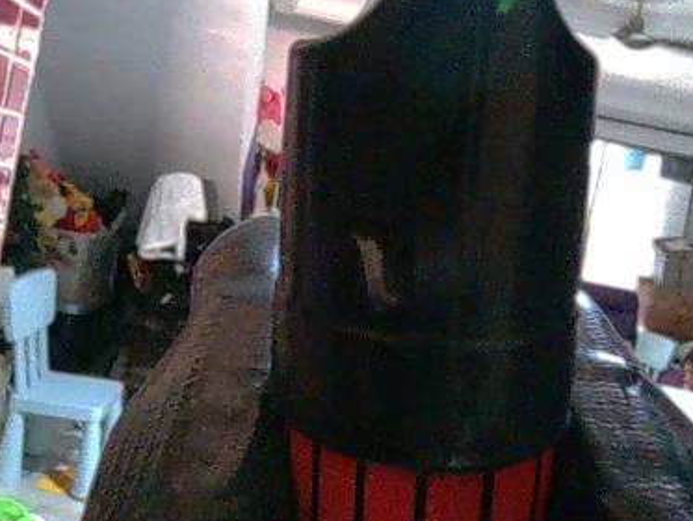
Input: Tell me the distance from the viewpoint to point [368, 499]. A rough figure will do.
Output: ~6 cm.
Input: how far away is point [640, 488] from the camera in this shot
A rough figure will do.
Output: ~6 cm.
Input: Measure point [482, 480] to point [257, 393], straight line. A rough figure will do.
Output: ~2 cm.
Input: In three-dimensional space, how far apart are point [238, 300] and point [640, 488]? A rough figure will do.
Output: ~4 cm.
